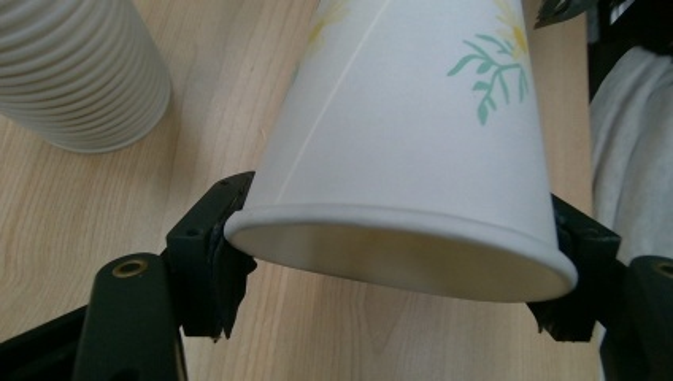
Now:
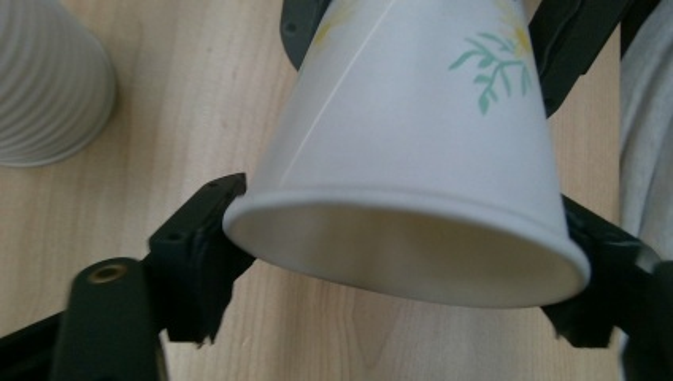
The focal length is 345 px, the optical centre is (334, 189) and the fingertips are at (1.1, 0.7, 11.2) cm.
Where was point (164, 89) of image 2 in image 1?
[211, 99]
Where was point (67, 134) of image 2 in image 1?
[129, 125]
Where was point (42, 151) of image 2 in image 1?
[102, 140]
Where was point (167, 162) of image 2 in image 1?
[209, 159]
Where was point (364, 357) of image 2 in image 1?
[373, 343]
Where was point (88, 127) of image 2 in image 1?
[144, 123]
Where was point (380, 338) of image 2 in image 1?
[387, 327]
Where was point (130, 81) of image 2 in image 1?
[183, 91]
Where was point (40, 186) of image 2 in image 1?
[97, 171]
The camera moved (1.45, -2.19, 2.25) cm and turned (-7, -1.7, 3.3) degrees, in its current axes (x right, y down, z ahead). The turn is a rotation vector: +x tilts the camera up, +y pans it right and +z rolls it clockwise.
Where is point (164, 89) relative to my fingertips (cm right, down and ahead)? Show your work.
Match in image 1: (211, 99)
Lens distortion: small
With the camera's turn undone = (211, 99) rotated by (7, 1.7, -3.3) degrees = (212, 61)
Parallax in x = 212 - 164 = 48 px
Pixels from centre = 212 - 334 = -122 px
Depth = (focal length * move right - pixels from centre * move ahead) / parallax = (345 * 1.45 - (-122) * 2.25) / 48 = (500.25 - (-274.5)) / 48 = 774.75 / 48 = 16.1 cm
Right of the camera = (x - centre x) * depth / focal length = (164 - 334) * 16.1 / 345 = -7.9 cm
Down from the camera = (y - centre y) * depth / focal length = (89 - 189) * 16.1 / 345 = -4.7 cm
From the fingertips = (right, down, depth) - fingertips = (-7.9, -4.7, 16.1) - (1.1, 0.7, 11.2) = (-9.0, -5.4, 4.9) cm
If I closed now, would that point be between the fingertips? no
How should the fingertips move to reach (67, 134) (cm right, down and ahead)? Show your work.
Match in image 1: (129, 125)
Lens distortion: small
With the camera's turn undone = (129, 125) rotated by (7, 1.7, -3.3) degrees = (132, 94)
Parallax in x = 132 - 67 = 65 px
Pixels from centre = 132 - 334 = -202 px
Depth = (focal length * move right - pixels from centre * move ahead) / parallax = (345 * 1.45 - (-202) * 2.25) / 65 = (500.25 - (-454.5)) / 65 = 954.75 / 65 = 14.7 cm
Right of the camera = (x - centre x) * depth / focal length = (67 - 334) * 14.7 / 345 = -11.4 cm
Down from the camera = (y - centre y) * depth / focal length = (134 - 189) * 14.7 / 345 = -2.3 cm
From the fingertips = (right, down, depth) - fingertips = (-11.4, -2.3, 14.7) - (1.1, 0.7, 11.2) = (-12.5, -3.0, 3.5) cm
If I closed now, would that point be between the fingertips? no
